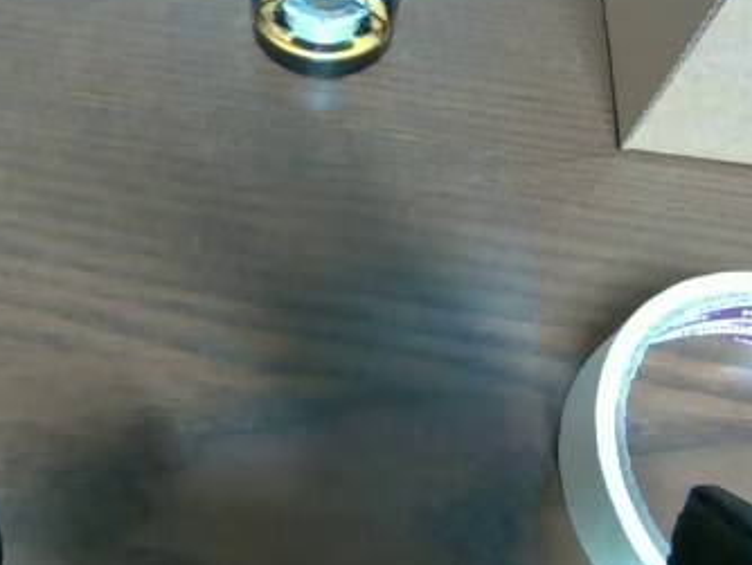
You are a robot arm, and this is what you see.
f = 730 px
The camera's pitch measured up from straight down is 27°.
